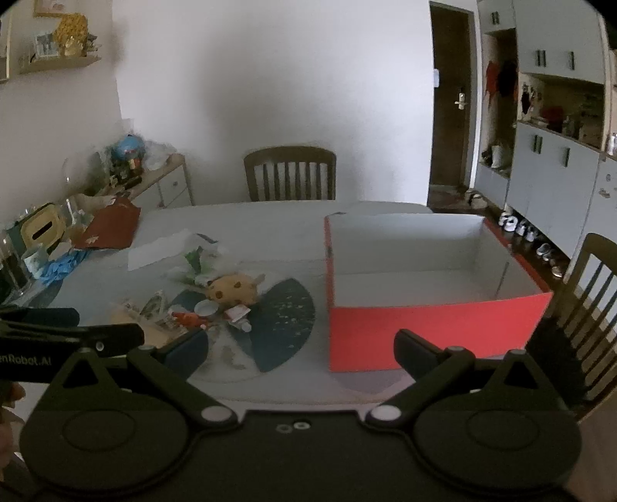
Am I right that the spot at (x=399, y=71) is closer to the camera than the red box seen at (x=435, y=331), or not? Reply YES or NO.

NO.

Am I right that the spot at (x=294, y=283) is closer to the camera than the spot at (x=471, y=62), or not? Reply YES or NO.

YES.

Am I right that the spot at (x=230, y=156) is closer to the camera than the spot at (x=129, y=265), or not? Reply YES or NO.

NO.

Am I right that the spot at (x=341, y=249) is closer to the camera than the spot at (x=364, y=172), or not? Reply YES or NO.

YES.

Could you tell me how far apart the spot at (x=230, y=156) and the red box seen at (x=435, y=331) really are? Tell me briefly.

Between the spot at (x=230, y=156) and the red box seen at (x=435, y=331), the distance is 1.35 metres.

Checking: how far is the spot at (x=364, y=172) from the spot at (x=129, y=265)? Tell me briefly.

The distance separating the spot at (x=364, y=172) and the spot at (x=129, y=265) is roughly 1.17 metres.

